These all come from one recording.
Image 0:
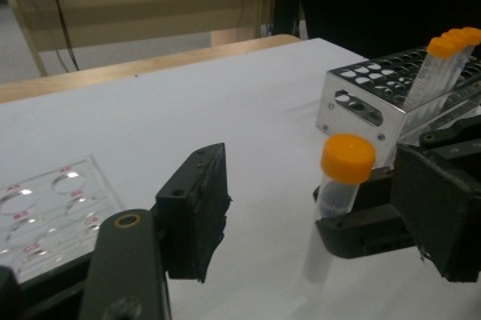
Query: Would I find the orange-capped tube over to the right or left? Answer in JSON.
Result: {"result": "right"}
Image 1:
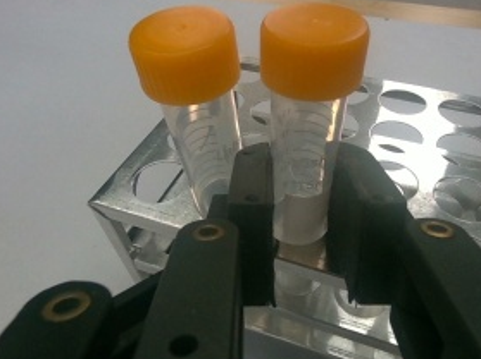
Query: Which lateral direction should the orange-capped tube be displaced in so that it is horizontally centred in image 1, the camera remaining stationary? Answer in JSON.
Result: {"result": "left"}
